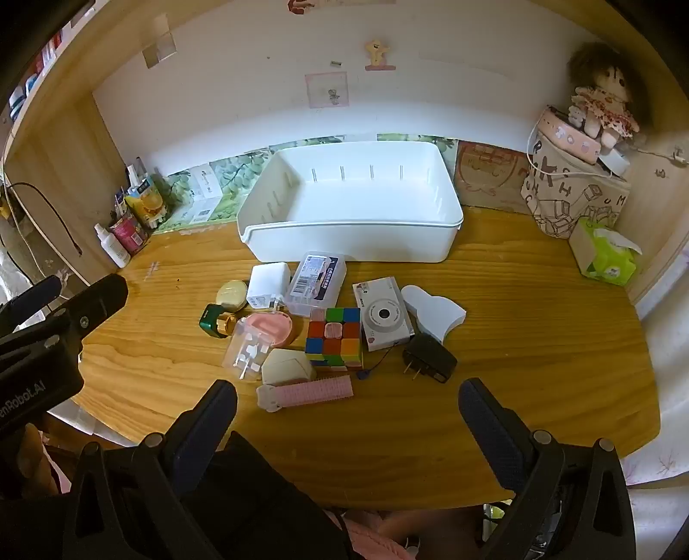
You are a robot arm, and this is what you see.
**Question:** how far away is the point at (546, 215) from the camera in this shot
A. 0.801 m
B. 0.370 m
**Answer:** B. 0.370 m

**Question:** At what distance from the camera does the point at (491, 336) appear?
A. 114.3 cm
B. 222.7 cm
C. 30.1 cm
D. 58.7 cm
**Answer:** C. 30.1 cm

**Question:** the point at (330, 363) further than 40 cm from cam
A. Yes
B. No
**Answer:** B. No

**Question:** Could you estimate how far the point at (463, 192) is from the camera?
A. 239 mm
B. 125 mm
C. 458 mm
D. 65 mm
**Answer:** C. 458 mm

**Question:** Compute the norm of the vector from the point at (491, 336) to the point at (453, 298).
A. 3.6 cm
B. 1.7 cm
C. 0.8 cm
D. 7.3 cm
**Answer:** D. 7.3 cm

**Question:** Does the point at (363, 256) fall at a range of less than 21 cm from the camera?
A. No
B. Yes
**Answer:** A. No

